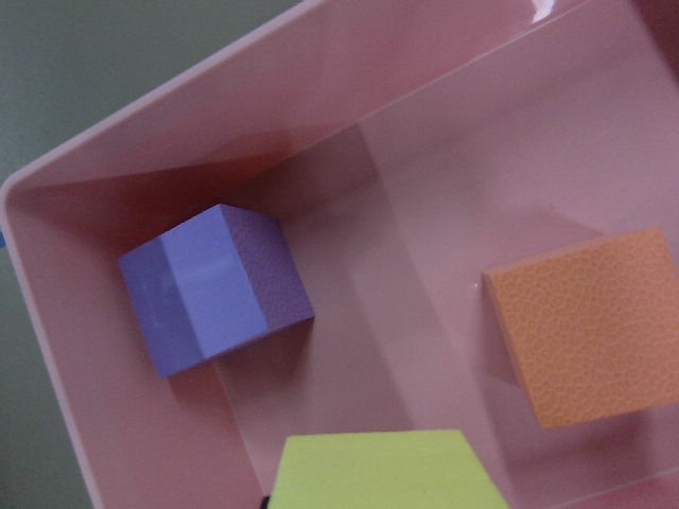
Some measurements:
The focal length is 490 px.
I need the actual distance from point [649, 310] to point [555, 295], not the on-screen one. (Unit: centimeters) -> 3.3
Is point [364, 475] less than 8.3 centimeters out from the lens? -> No.
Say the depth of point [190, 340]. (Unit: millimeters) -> 221
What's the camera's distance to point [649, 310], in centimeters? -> 18.2
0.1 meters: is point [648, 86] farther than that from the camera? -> Yes.
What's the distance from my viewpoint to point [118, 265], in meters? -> 0.247
